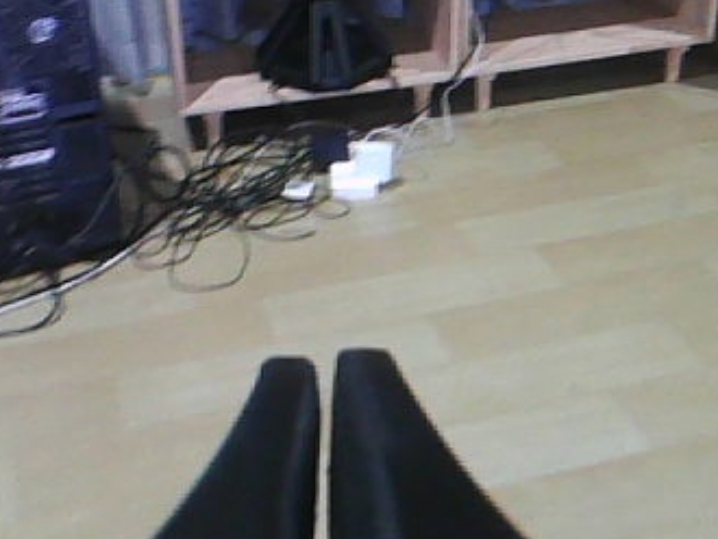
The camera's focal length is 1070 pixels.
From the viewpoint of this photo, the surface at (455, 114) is 7 ft away.
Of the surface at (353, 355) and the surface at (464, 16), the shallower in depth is the surface at (353, 355).
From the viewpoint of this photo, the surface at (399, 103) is 7 ft away.
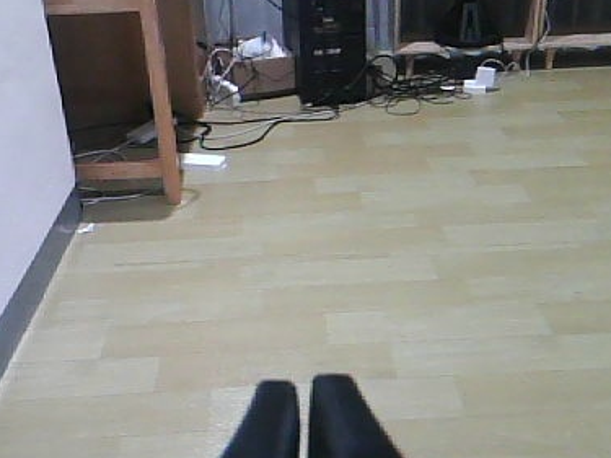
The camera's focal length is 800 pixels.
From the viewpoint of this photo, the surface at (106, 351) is 6 ft away.
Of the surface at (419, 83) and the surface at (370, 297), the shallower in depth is the surface at (370, 297).
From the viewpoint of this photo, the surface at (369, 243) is 7 ft away.
